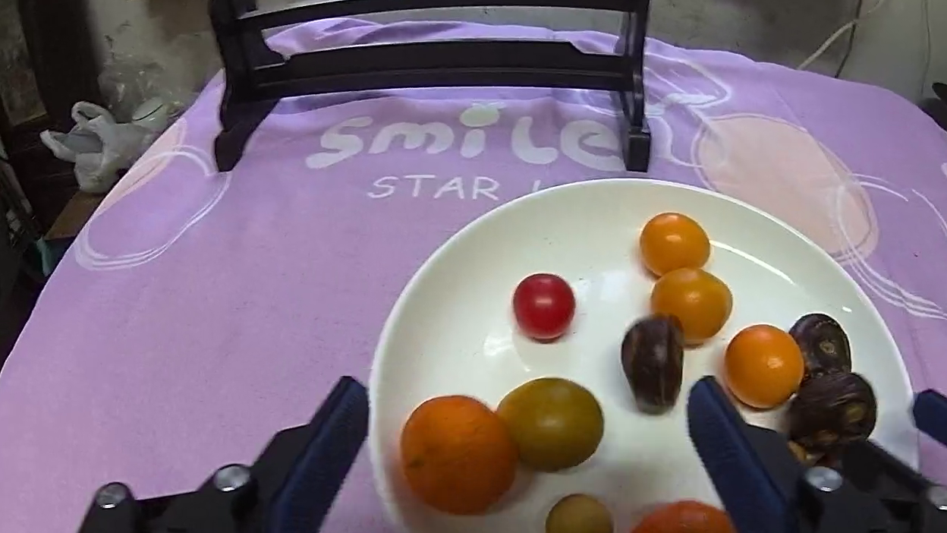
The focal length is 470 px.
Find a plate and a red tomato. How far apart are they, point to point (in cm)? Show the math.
Plate: at (451, 339), depth ~ 21.4 cm
Red tomato: at (543, 301), depth ~ 21.1 cm
Gap across the image ~ 4.7 cm
Depth gap = 21.4 - 21.1 = 0.3 cm
Straight-line distance = sqrt(gap across the image**2 + depth gap**2) = sqrt(4.7**2 + 0.3**2) = 4.7 cm
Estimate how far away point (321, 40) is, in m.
0.45
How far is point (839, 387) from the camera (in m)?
0.16
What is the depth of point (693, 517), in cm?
13.4
